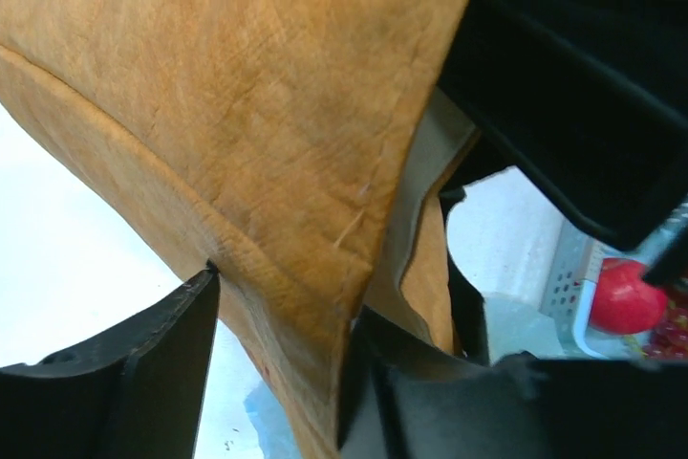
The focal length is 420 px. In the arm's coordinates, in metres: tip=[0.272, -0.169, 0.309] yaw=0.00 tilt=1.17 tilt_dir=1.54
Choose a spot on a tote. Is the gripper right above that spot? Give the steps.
Tote: at (263, 172)
Where the gripper would land: (269, 281)
Gap right in the picture ~ -0.004 m
Gap up in the picture ~ 0.024 m
Picture right, in the arm's axes = (cos(yaw), sin(yaw)) = (cos(0.00), sin(0.00)) = (1.000, 0.000)
Picture up, in the arm's axes = (-sin(yaw), cos(yaw)) = (0.000, 1.000)
Move = gap right * picture right + gap up * picture up = -0.004 * (1.000, 0.000) + 0.024 * (0.000, 1.000) = (-0.004, 0.024) m
Goal = tip + move = (0.272, -0.169) + (-0.004, 0.024) = (0.268, -0.145) m
Length of the move = sqrt((-0.004)**2 + 0.024**2) = 0.024 m
Lined up (within 0.02 m)? 0.024 >= 0.02, so no
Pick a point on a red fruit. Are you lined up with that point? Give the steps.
Red fruit: at (624, 296)
Where the gripper would land: (269, 281)
Gap right in the picture ~ 0.347 m
Gap up in the picture ~ 0.030 m, ignoring height (the point only appears below the landing spot because of the viewpoint)
Picture right, in the arm's axes = (cos(yaw), sin(yaw)) = (cos(0.00), sin(0.00)) = (1.000, 0.000)
Picture up, in the arm's axes = (-sin(yaw), cos(yaw)) = (0.000, 1.000)
Move = gap right * picture right + gap up * picture up = 0.347 * (1.000, 0.000) + 0.030 * (0.000, 1.000) = (0.347, 0.030) m
Goal = tip + move = (0.272, -0.169) + (0.347, 0.030) = (0.619, -0.139) m
Length of the move = sqrt(0.347**2 + 0.030**2) = 0.348 m
Lined up (within 0.02 m)? 0.348 >= 0.02, so no
